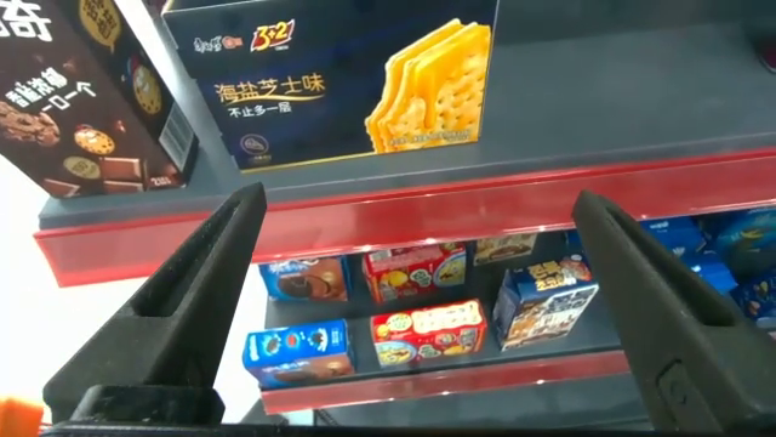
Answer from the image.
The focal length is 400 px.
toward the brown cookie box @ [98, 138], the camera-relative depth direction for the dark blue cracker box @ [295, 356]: closer
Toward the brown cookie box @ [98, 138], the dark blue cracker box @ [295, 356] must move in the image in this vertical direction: up.
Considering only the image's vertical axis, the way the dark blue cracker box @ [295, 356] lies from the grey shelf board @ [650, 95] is down.
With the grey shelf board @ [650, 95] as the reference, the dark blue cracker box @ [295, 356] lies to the left in the picture.
